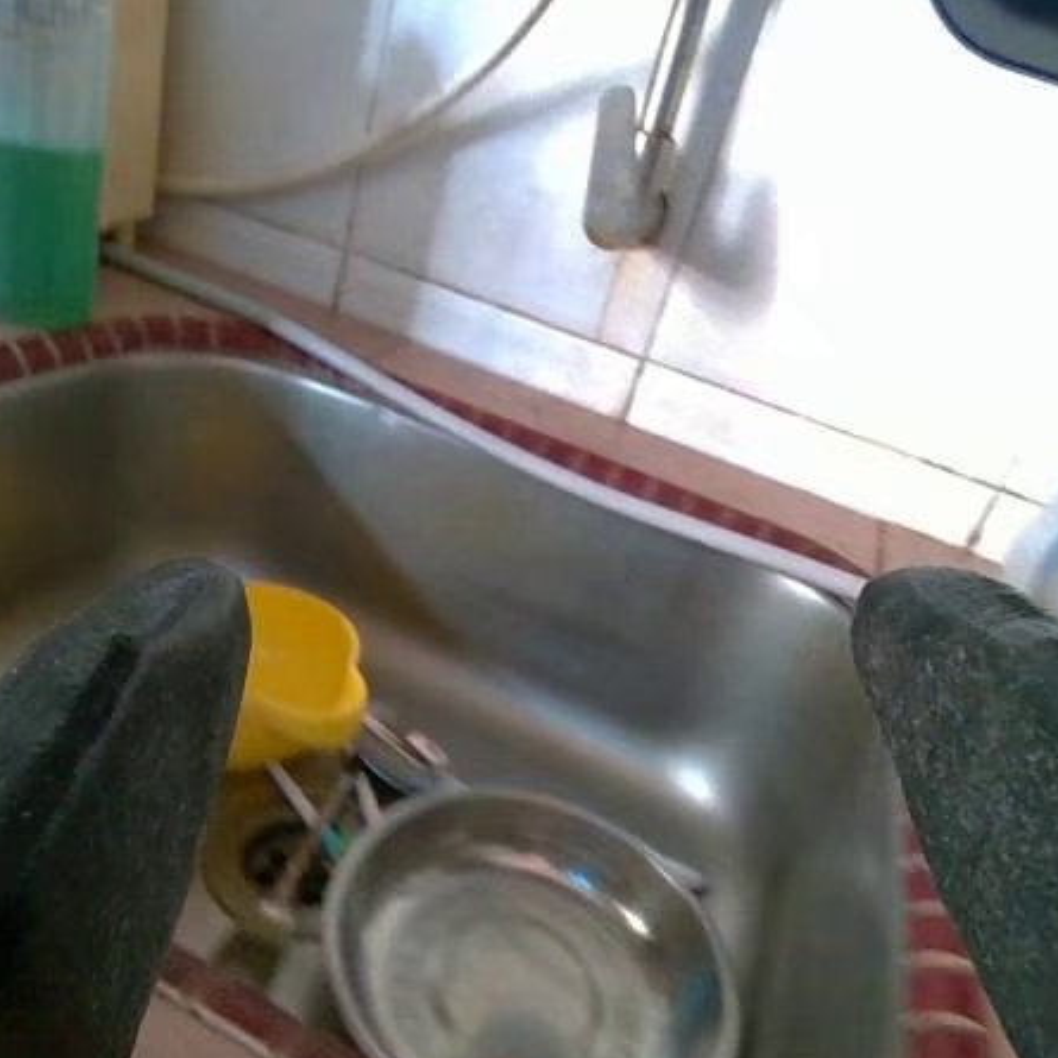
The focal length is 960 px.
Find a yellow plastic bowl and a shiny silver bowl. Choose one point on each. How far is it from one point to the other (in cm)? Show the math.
Yellow plastic bowl: at (307, 690), depth ≈ 43.8 cm
Shiny silver bowl: at (529, 971), depth ≈ 38.8 cm
Offset across the image ≈ 14.5 cm
Depth offset = 43.8 − 38.8 = 5.0 cm
Distance = √(offset across the image² + depth offset²) = √(14.5² + 5.0²) = 15.3 cm
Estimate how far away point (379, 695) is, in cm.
50.4
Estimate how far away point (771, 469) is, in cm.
50.8
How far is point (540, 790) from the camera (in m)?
0.475
